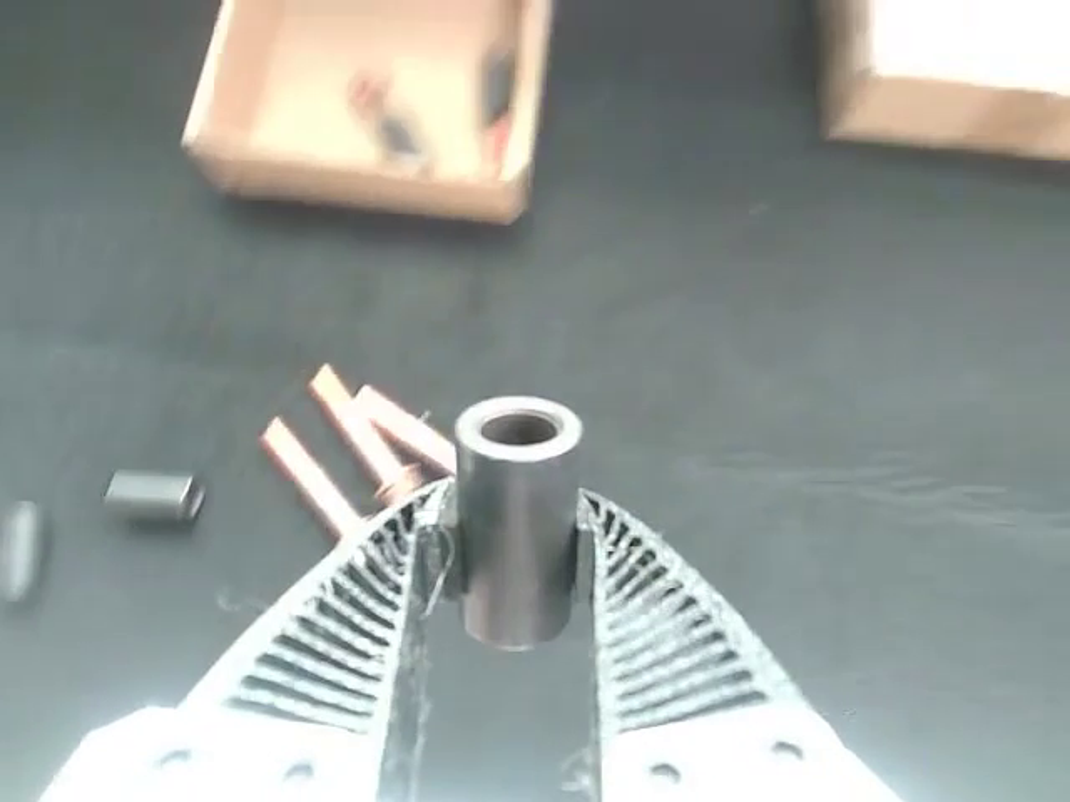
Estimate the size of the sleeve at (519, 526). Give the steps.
Real size ≈ 4.1 cm
Endpoints: (519, 396), (519, 649)
Size in pixels = 649 − 396 = 253 px
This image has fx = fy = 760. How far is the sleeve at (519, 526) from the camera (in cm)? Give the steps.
Distance from the camera = focal length × real size / size in pixels = 760 × 4.1 / 253 = 12.3 cm
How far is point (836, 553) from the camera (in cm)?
33.7
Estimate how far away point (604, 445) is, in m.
0.353
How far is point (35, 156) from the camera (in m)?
0.397
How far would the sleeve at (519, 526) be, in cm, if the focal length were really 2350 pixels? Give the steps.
Distance from the camera = focal length × real size / size in pixels = 2350 × 4.1 / 253 = 38.1 cm
